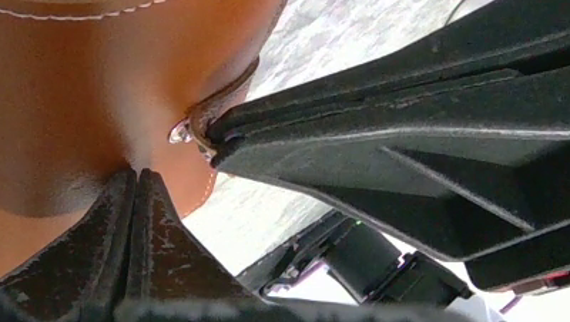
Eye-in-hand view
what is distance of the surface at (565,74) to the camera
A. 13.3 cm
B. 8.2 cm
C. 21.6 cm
A. 13.3 cm
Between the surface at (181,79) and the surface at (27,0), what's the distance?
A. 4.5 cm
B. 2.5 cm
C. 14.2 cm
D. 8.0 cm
A. 4.5 cm
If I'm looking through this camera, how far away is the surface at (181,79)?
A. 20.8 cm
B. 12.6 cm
B. 12.6 cm
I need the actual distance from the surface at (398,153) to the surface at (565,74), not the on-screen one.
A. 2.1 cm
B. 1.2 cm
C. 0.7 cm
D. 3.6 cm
D. 3.6 cm
